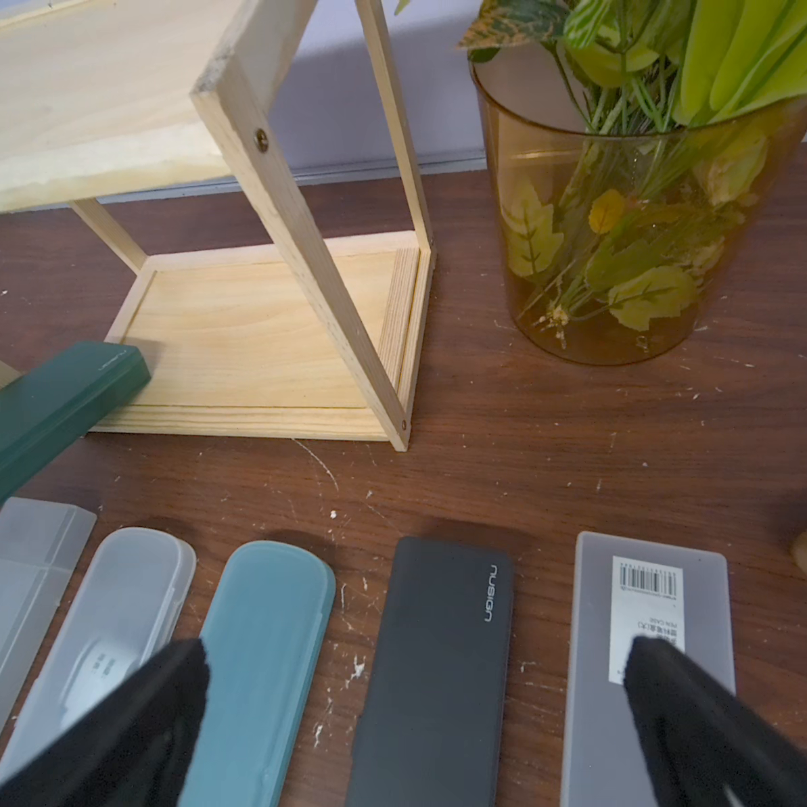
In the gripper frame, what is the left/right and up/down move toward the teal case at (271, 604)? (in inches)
left by 3.1in / down by 5.7in
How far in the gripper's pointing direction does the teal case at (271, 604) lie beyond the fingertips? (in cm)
about 14.1cm
